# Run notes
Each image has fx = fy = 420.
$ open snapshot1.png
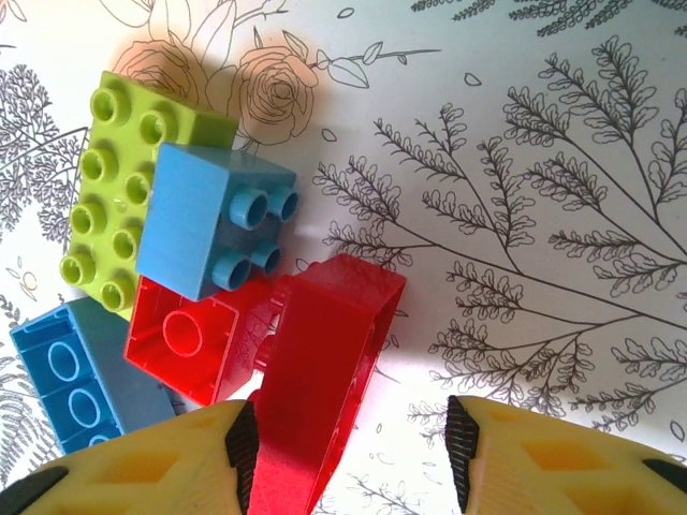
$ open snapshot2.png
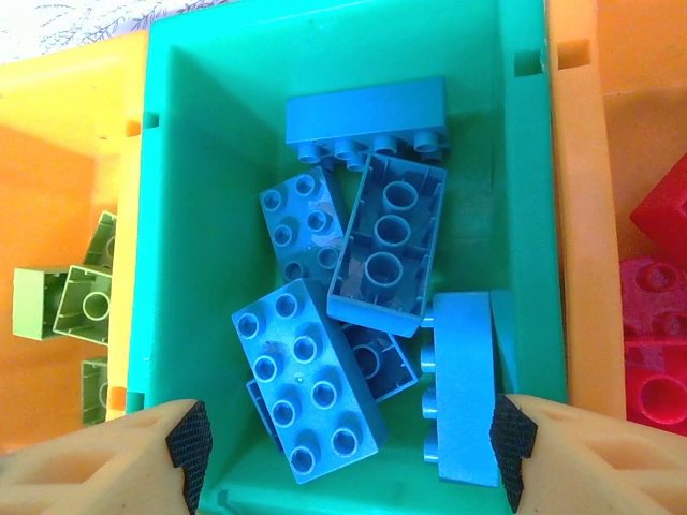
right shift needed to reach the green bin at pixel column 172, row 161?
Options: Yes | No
No
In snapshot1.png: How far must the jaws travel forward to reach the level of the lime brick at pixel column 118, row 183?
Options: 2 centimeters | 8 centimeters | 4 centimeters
4 centimeters
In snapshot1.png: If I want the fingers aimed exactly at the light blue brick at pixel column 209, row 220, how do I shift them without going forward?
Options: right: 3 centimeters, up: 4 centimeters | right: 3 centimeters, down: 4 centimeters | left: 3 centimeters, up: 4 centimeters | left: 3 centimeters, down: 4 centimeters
left: 3 centimeters, up: 4 centimeters
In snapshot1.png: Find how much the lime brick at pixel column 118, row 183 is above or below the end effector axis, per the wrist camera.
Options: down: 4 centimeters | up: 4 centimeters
up: 4 centimeters
